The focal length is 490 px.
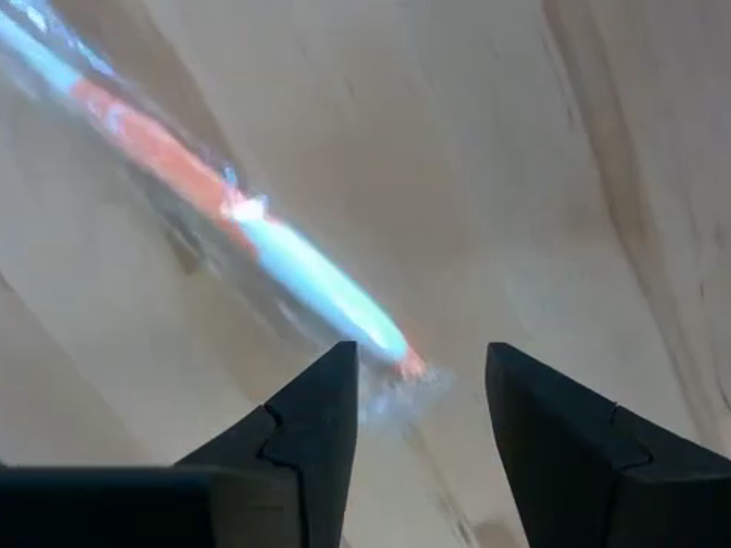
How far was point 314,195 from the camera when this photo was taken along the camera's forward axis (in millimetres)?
140

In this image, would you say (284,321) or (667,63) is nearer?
(667,63)

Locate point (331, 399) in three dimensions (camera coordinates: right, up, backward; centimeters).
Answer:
(-0.5, -1.9, -7.4)

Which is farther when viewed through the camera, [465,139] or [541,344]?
[541,344]

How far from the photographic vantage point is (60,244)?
0.490 ft

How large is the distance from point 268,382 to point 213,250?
0.05 metres

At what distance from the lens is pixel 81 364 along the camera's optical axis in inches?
6.59

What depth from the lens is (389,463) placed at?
0.594 ft

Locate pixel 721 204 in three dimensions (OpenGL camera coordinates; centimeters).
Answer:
(10.0, 2.0, -13.7)

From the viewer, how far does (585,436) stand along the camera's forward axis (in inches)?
2.43

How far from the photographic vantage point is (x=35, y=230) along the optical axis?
14.8 cm

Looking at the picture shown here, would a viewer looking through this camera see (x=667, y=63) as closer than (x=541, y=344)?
Yes

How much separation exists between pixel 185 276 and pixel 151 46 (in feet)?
0.21

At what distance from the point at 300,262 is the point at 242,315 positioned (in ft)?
0.09

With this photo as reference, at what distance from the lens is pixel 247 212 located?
14.3 centimetres

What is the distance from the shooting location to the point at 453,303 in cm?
15.3
